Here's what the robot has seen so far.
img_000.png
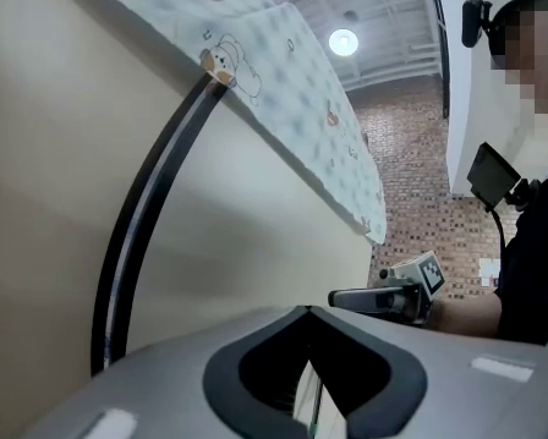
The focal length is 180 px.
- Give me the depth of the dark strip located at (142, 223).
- 17.4 centimetres
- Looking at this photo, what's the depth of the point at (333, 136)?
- 44.9 centimetres
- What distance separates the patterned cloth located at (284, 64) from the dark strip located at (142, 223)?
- 35.2 centimetres
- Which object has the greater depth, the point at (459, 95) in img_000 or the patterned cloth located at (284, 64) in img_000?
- the point at (459, 95) in img_000
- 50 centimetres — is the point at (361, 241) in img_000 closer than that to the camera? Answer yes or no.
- no
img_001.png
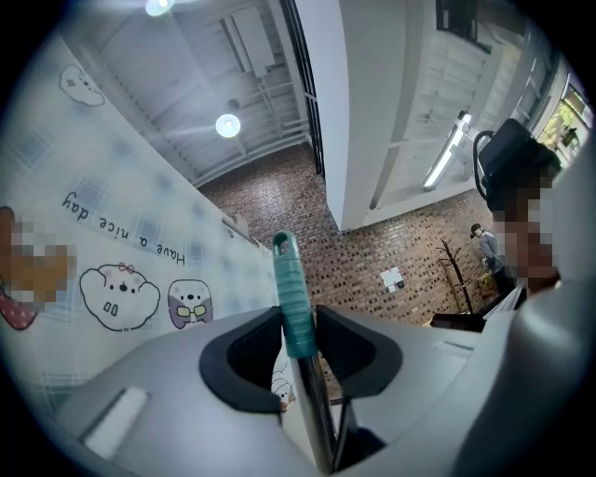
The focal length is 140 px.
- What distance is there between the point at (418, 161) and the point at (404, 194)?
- 73.9 centimetres
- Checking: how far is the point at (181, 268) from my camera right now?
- 14.5 centimetres
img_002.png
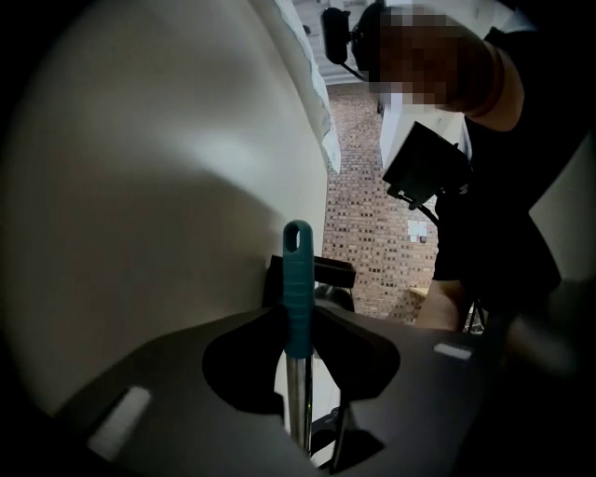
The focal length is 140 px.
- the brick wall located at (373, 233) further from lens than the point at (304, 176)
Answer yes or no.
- yes
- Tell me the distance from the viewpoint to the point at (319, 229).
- 51.3 centimetres
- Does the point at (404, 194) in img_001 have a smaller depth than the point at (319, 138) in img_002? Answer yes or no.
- no
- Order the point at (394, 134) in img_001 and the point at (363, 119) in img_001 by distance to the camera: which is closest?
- the point at (363, 119) in img_001
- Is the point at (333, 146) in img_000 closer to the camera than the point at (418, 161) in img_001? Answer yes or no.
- yes
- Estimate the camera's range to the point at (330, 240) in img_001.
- 224.4 centimetres
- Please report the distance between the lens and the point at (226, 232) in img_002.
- 12.4 centimetres
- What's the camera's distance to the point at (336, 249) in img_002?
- 201.7 centimetres
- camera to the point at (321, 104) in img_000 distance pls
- 39.7 centimetres
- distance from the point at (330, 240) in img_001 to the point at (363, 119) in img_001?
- 172.8 centimetres
